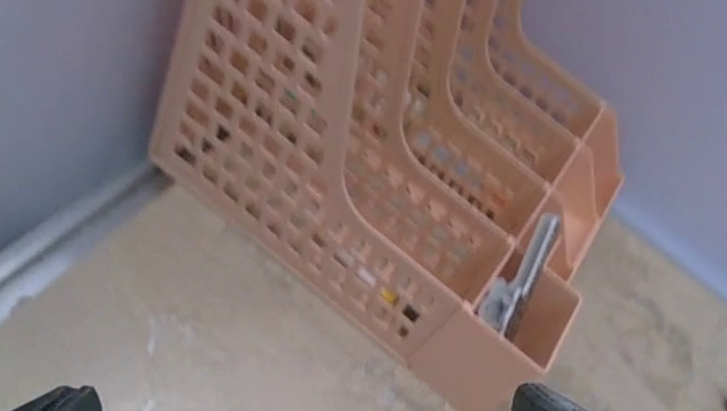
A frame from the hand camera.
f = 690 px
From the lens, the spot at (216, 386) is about 44.0 cm away.
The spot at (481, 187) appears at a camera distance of 62.4 cm.
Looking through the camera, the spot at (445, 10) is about 63.8 cm away.
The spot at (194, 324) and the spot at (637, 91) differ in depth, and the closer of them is the spot at (194, 324).
